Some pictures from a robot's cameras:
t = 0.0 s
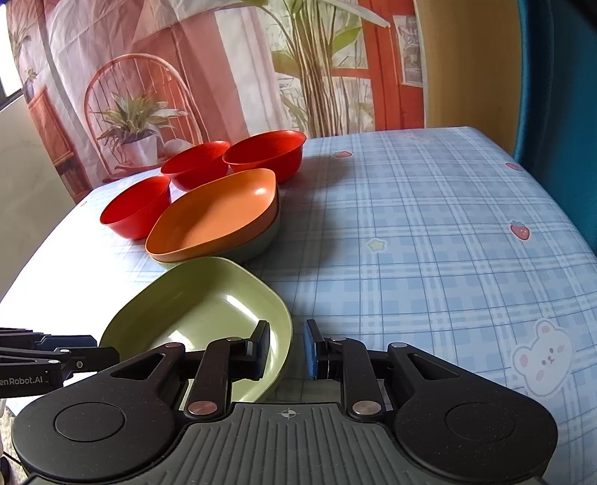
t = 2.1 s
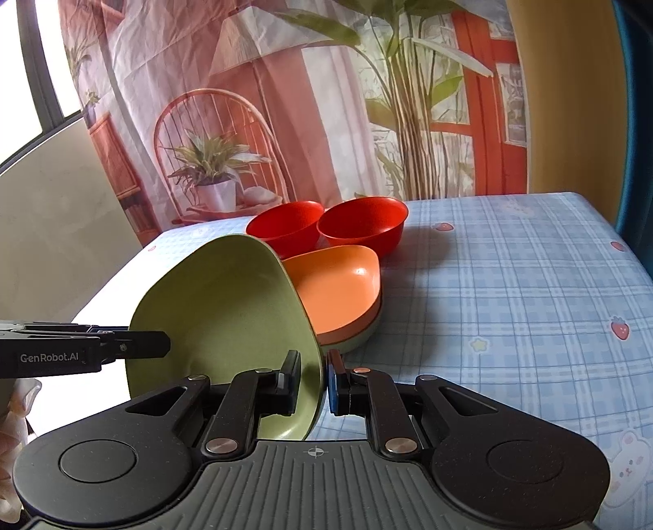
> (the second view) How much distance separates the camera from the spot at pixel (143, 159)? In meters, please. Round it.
0.79 metres, roughly.
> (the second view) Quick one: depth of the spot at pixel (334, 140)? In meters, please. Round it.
Estimated at 0.58 metres.
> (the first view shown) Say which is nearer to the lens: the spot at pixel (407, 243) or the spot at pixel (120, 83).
The spot at pixel (407, 243) is closer to the camera.
